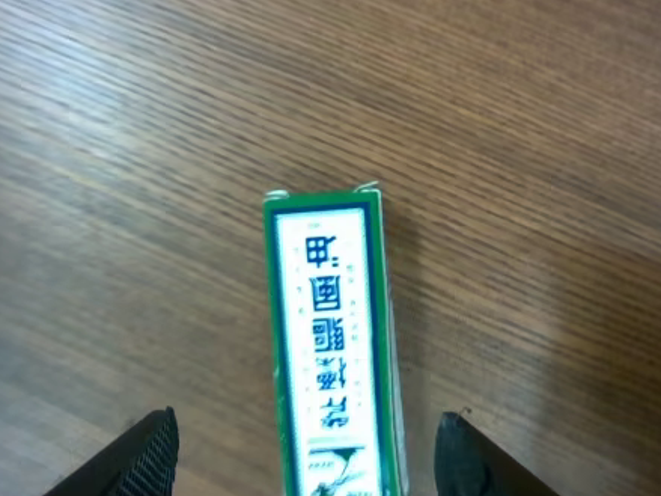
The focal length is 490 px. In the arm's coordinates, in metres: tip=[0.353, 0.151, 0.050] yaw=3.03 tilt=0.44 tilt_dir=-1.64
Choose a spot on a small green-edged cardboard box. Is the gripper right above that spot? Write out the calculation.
Small green-edged cardboard box: at (333, 361)
Where the gripper would land: (307, 389)
Offset right in the picture ~ 0.007 m
Offset up in the picture ~ 0.008 m
Picture right, in the arm's axes = (cos(yaw), sin(yaw)) = (cos(3.03), sin(3.03)) = (-0.994, 0.111)
Picture up, in the arm's axes = (-sin(yaw), cos(yaw)) = (-0.111, -0.994)
Move = offset right * picture right + offset up * picture up = 0.007 * (-0.994, 0.111) + 0.008 * (-0.111, -0.994) = (-0.008, -0.007) m
Target = tip + move = (0.353, 0.151) + (-0.008, -0.007) = (0.345, 0.144) m
Distance to move = sqrt((-0.008)**2 + (-0.007)**2) = 0.011 m
Lined up (within 0.02 m)? 0.011 < 0.02, so yes
